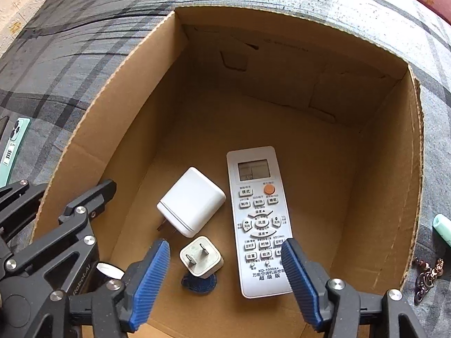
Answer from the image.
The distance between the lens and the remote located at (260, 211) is 7 in.
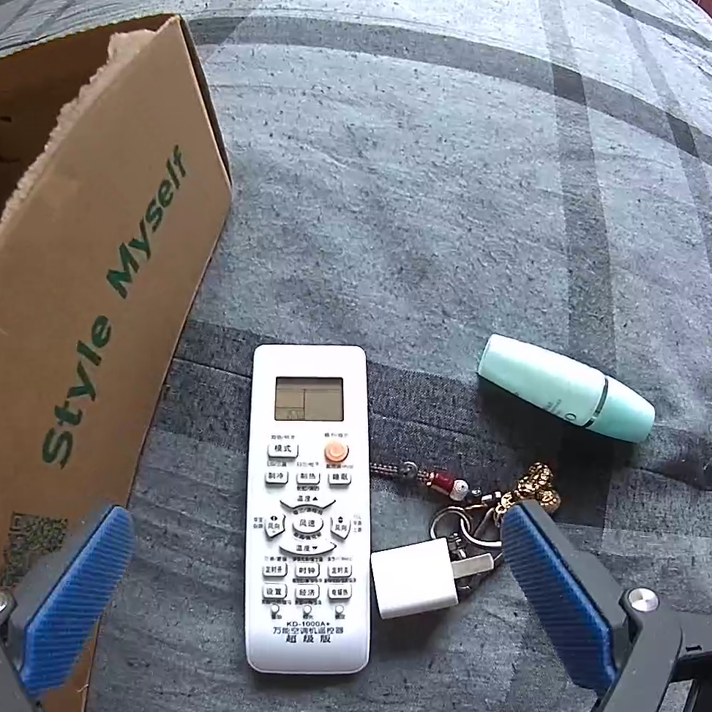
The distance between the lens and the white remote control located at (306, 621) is 6 in.
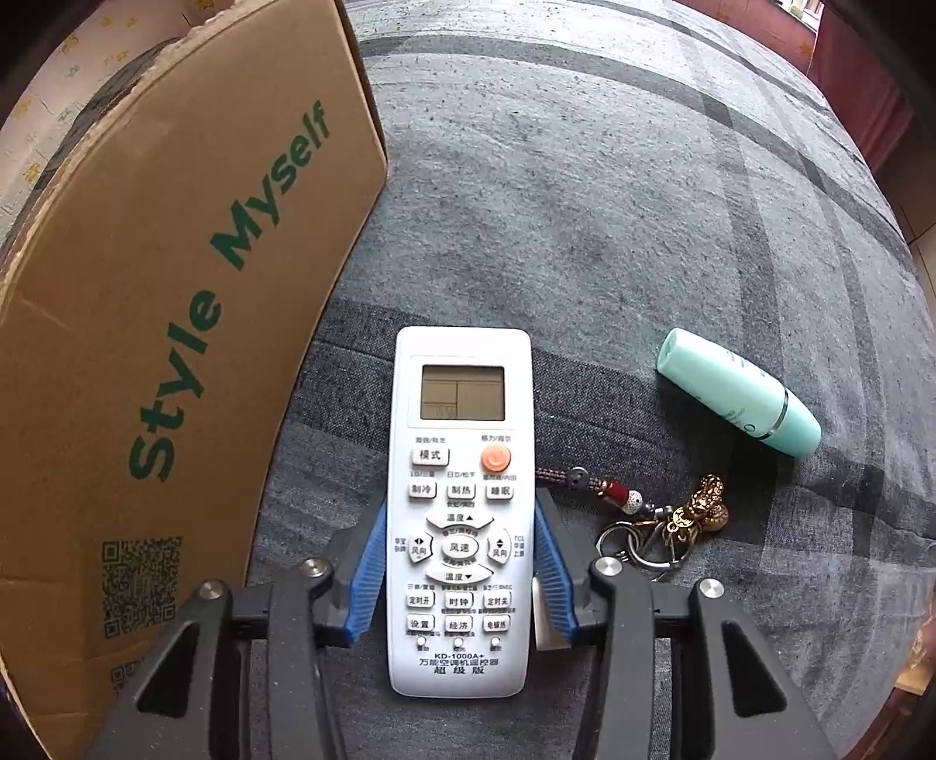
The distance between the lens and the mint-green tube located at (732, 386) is 4 in.
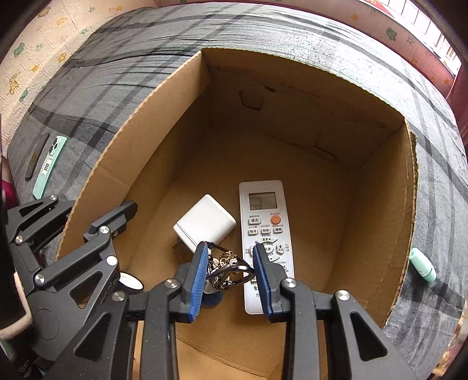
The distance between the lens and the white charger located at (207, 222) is 7 in.
